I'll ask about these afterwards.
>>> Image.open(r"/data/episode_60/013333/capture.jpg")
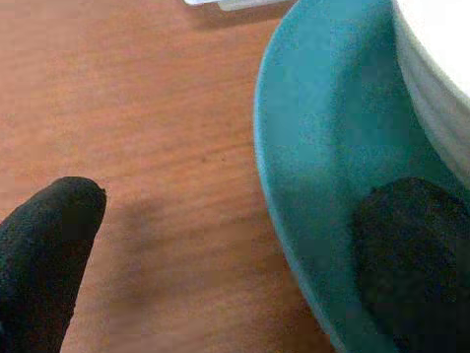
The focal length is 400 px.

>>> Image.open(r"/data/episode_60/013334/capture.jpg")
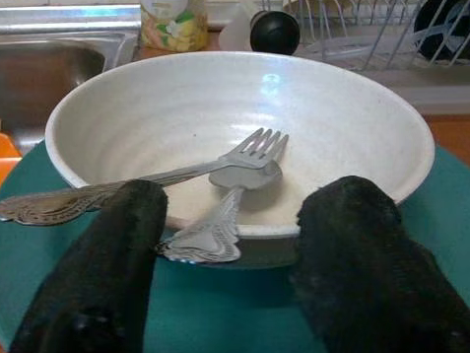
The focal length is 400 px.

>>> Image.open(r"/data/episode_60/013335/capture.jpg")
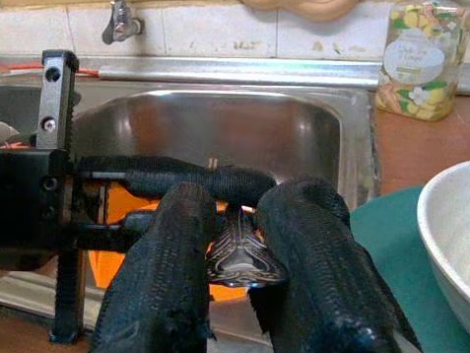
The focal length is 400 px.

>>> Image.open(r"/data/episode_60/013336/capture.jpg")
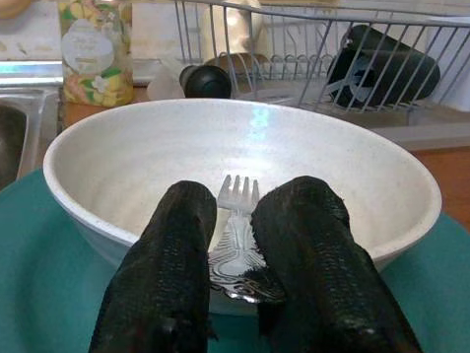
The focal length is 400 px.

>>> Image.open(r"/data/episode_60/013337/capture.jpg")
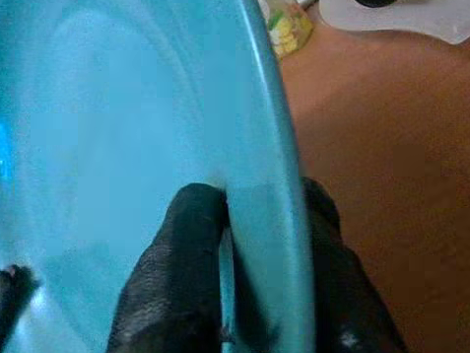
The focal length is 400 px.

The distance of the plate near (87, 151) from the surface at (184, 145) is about 6.6 cm.
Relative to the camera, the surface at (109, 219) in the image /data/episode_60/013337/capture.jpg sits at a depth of 15.2 cm.
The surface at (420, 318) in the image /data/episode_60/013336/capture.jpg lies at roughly 16.8 cm from the camera.
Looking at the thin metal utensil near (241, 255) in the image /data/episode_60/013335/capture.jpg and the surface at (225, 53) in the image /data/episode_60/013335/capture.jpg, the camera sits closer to the thin metal utensil near (241, 255) in the image /data/episode_60/013335/capture.jpg.
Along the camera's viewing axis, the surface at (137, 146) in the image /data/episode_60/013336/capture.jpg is 22.4 cm out.
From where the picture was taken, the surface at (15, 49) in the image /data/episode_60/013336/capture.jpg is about 51.2 cm away.
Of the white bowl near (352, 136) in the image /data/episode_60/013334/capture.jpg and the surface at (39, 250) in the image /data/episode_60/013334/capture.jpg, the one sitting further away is the white bowl near (352, 136) in the image /data/episode_60/013334/capture.jpg.
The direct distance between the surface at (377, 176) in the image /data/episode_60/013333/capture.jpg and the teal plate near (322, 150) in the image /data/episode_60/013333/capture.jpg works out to 2.0 cm.
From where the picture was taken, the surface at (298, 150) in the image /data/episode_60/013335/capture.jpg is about 53.9 cm away.
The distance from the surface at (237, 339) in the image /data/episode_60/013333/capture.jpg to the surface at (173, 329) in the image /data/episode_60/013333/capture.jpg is 1.7 cm.
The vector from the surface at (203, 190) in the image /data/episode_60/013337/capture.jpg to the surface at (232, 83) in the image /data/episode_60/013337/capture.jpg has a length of 2.9 cm.
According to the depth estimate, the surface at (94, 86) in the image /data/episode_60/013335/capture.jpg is 63.9 cm from the camera.
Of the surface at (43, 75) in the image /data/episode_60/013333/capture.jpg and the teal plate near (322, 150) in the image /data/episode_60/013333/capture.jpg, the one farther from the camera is the surface at (43, 75) in the image /data/episode_60/013333/capture.jpg.
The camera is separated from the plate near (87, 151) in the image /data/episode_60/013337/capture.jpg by 15.5 cm.
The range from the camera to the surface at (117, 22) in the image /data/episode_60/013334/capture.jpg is 53.5 cm.
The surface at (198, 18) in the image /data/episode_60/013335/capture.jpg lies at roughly 62.2 cm from the camera.
